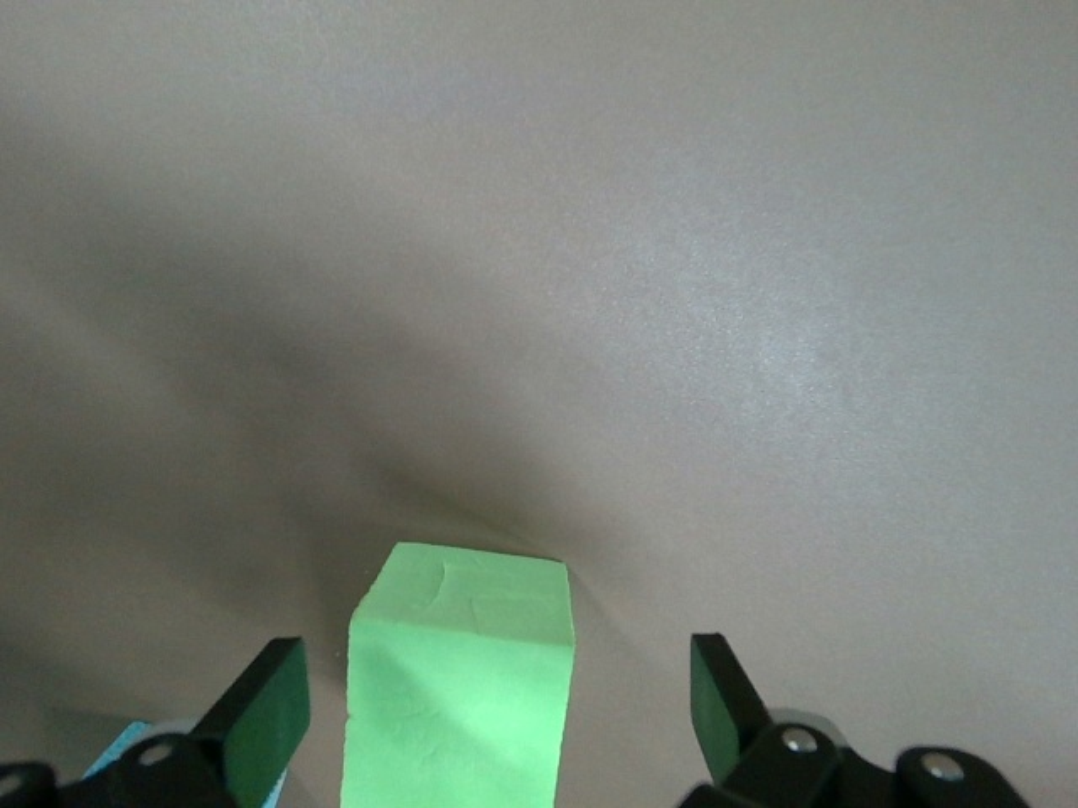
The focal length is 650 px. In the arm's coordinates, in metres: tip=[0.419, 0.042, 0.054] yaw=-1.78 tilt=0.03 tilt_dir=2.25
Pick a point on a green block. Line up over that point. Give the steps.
Green block: at (458, 691)
Where the gripper would land: (503, 617)
Offset right in the image ≈ -0.012 m
Offset up in the image ≈ -0.016 m
Image right, in the arm's axes = (cos(yaw), sin(yaw)) = (cos(-1.78), sin(-1.78)) = (-0.208, -0.978)
Image up, in the arm's axes = (-sin(yaw), cos(yaw)) = (0.978, -0.208)
Move = offset right × image right + offset up × image up = -0.012 × (-0.208, -0.978) + (-0.016) × (0.978, -0.208) = (-0.013, 0.015) m
Goal = tip + move = (0.419, 0.042) + (-0.013, 0.015) = (0.406, 0.057) m
Distance to move = √((-0.013)² + 0.015²) = 0.01985 m
Lined up before moving (within 0.02 m)? 0.01985 < 0.02, so yes
